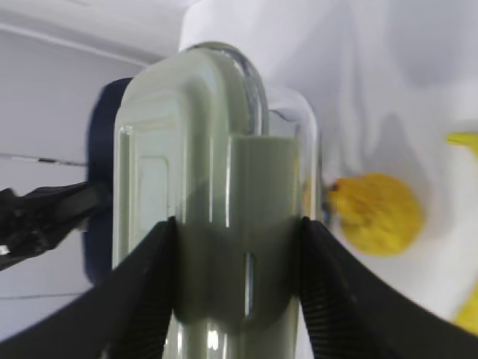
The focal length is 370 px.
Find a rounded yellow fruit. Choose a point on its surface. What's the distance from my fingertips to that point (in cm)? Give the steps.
Where the fingertips would meet: pixel (237, 242), depth ≈ 12.1 cm
Rounded yellow fruit: pixel (379, 209), depth ≈ 30.9 cm
Ahead = object depth - fingertip depth = 30.9 - 12.1 = 18.8 cm
Right of the fingertips ≈ 11.7 cm
Down from the fingertips ≈ 1.2 cm
Total distance = sqrt(ahead^2 + right^2 + down^2) = sqrt(18.8^2 + 11.7^2 + 1.2^2) = 22.2 cm
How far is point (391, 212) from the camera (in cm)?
30.8
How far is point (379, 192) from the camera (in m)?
0.318
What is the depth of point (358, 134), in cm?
40.4
